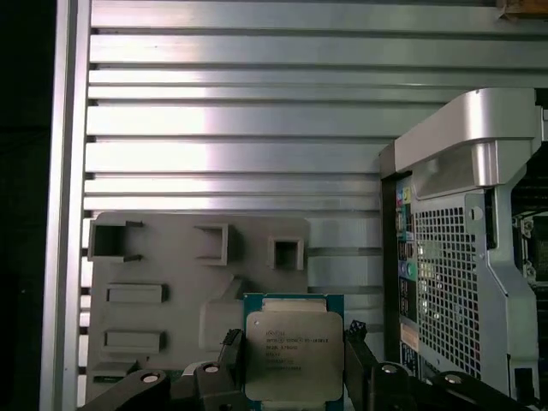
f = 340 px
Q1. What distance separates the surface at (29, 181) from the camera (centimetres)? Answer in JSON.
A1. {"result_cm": 117.7}

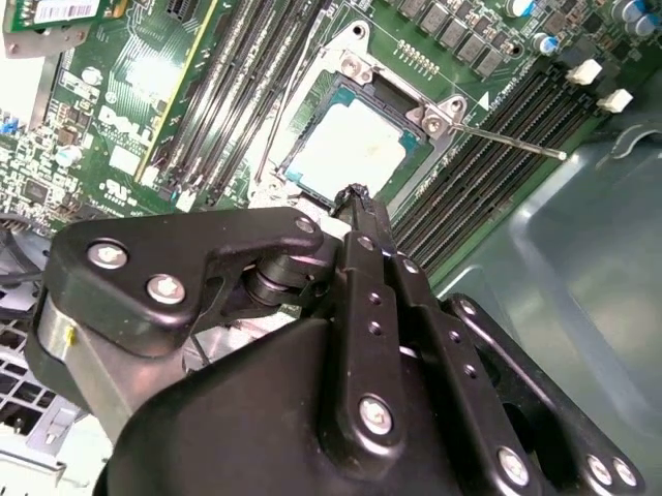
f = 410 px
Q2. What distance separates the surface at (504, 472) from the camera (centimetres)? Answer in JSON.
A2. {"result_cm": 6.3}

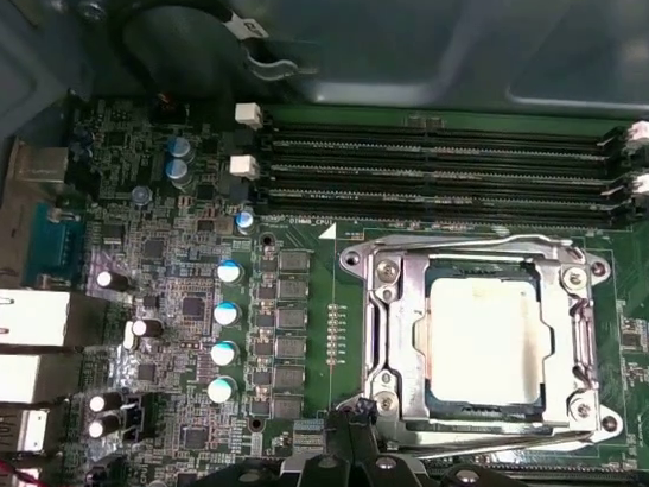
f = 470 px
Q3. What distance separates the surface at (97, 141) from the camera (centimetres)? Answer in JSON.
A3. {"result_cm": 18.6}

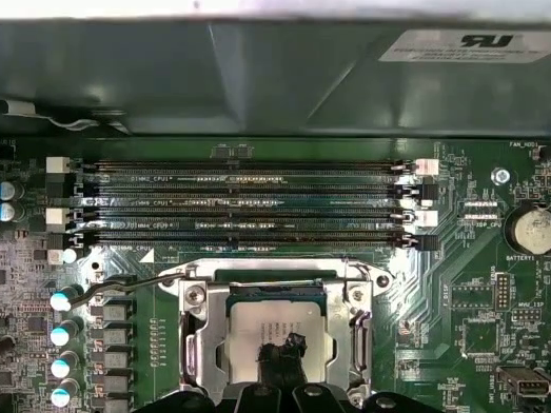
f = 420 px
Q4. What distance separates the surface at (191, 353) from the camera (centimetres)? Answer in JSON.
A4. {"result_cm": 17.6}

